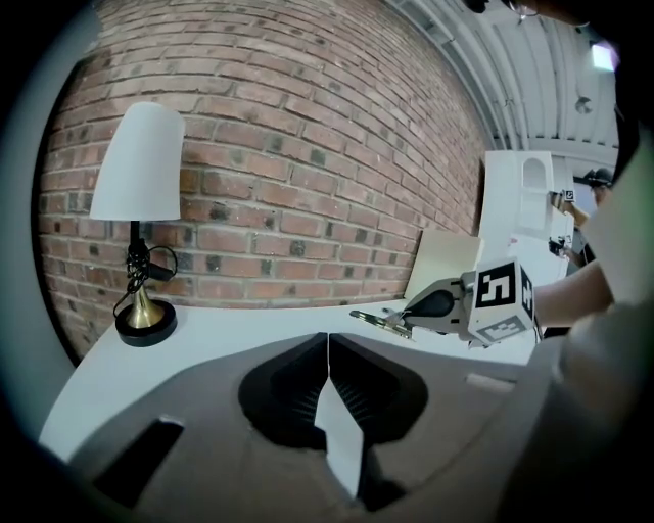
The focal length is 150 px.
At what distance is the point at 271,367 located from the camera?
60 millimetres

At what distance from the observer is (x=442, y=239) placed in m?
0.518

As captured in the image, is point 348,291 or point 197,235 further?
point 348,291

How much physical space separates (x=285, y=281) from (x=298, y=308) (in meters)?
0.090

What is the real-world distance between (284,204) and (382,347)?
0.344m

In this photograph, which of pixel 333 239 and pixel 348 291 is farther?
pixel 348 291

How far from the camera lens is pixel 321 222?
0.395 m

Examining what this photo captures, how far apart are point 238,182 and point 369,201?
1.170 feet

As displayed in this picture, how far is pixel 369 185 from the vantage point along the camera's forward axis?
1.409 feet

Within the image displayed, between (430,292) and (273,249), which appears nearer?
(430,292)

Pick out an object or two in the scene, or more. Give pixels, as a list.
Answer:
- dark cord [142, 269]

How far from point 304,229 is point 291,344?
1.060 feet

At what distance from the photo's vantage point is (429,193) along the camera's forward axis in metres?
0.575

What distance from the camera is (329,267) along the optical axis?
44.4 cm

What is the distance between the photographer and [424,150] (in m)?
0.502

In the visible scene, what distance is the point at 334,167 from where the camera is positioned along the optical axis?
1.206 feet

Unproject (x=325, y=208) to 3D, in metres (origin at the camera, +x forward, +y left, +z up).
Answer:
(0.389, 0.005, 0.133)

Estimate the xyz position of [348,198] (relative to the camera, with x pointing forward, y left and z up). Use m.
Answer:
(0.412, -0.060, 0.171)
